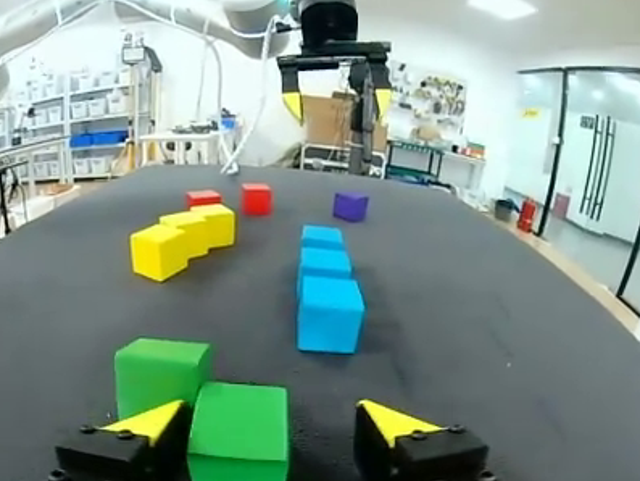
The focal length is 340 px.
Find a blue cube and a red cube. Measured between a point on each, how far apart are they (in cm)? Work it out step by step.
Blue cube: pixel (329, 323), depth ≈ 16.8 cm
Red cube: pixel (253, 191), depth ≈ 37.6 cm
Difference in the image plane ≈ 13.6 cm
Depth difference = 37.6 − 16.8 = 20.8 cm
Straight-line distance = √(difference in the image plane² + depth difference²) = √(13.6² + 20.8²) = 24.9 cm
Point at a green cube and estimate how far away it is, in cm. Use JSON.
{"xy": [239, 420], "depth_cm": 9.6}
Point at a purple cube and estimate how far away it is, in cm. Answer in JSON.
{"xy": [350, 205], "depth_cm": 38.7}
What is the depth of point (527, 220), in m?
3.584
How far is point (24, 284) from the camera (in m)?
0.208
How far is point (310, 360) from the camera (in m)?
0.170
